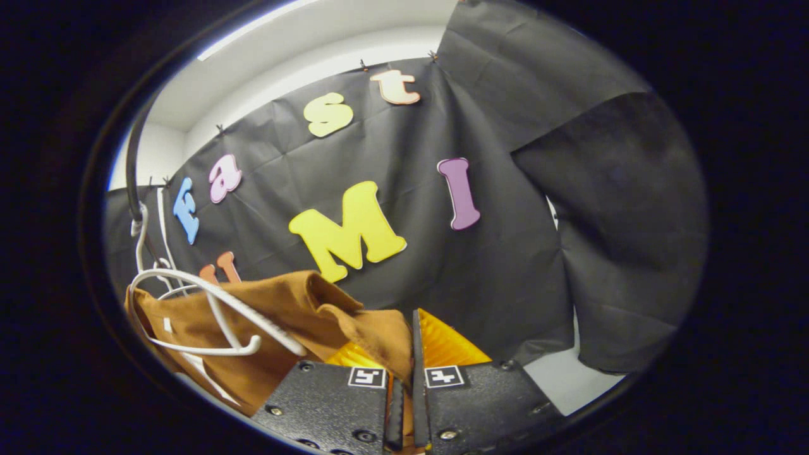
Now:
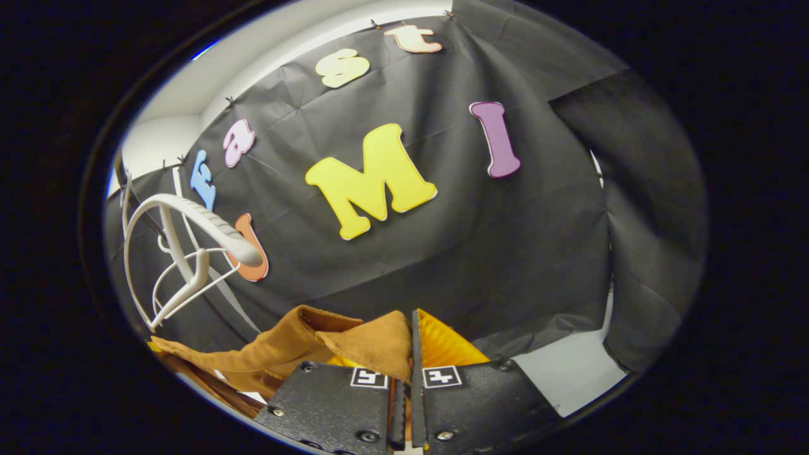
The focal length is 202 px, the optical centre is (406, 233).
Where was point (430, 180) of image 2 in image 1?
[400, 234]
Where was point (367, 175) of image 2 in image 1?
[345, 228]
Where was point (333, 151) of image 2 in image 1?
[315, 203]
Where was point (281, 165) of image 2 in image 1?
[266, 210]
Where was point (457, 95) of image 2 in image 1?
[428, 152]
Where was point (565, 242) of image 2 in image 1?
[524, 279]
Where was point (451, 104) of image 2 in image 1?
[422, 161]
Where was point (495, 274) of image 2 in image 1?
[461, 312]
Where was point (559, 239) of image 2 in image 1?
[518, 277]
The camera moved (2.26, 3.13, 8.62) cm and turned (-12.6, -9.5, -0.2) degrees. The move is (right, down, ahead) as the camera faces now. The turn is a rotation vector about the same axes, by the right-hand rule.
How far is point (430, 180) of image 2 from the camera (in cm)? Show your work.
Same point in image 1: (400, 234)
Lens distortion: too large to triangulate
Estimated depth ~ 58.1 cm
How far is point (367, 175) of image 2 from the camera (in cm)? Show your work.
Same point in image 1: (345, 228)
Lens distortion: too large to triangulate
Estimated depth ~ 58.5 cm
